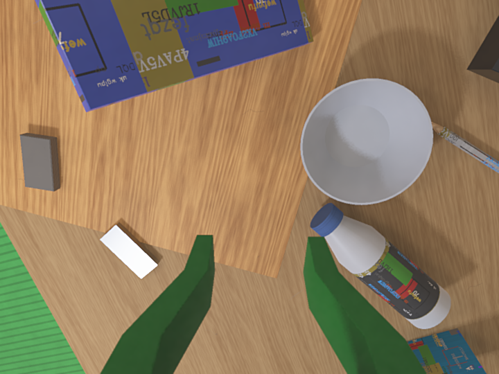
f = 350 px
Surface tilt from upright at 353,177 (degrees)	35
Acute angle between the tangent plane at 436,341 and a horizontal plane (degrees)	90
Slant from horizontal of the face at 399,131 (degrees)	54
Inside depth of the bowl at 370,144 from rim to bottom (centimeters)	3.7
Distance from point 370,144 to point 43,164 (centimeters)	31.8
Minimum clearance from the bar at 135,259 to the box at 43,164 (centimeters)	6.7
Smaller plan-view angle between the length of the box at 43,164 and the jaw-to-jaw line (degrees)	84
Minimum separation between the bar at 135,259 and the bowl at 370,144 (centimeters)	19.5
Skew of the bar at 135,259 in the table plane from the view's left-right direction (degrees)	48
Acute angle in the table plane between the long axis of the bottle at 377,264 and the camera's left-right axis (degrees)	40
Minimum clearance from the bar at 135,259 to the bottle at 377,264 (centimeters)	17.1
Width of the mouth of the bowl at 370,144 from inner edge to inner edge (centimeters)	9.9
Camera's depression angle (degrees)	70
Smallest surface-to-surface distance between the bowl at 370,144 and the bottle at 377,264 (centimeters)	1.4
